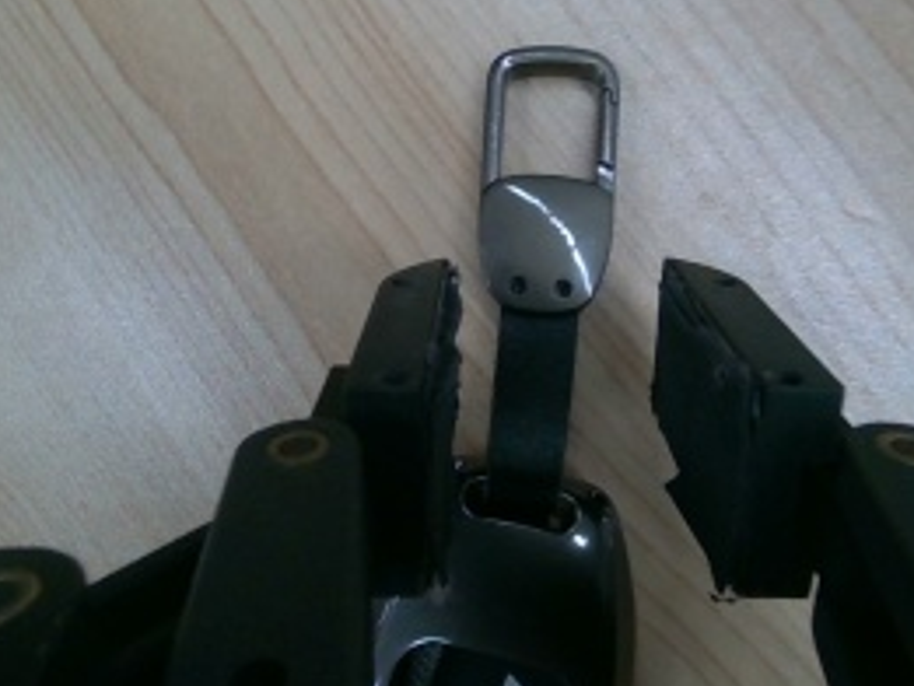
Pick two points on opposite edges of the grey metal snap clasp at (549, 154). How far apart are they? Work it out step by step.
Actual size ~ 4.2 cm
Edges: (542, 310), (554, 48)
Size in pixels = sqrt((554 - 542)**2 + (310 - 48)**2) = 262 px
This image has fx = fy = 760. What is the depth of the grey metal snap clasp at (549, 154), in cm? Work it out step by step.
Distance from the camera = focal length * actual size / size in pixels = 760 * 4.2 / 262 = 12.2 cm
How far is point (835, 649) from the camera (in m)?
0.07
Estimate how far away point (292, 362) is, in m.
0.13
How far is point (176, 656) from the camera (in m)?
0.05
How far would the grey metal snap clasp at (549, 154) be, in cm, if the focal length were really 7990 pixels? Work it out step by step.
Distance from the camera = focal length * actual size / size in pixels = 7990 * 4.2 / 262 = 128.1 cm
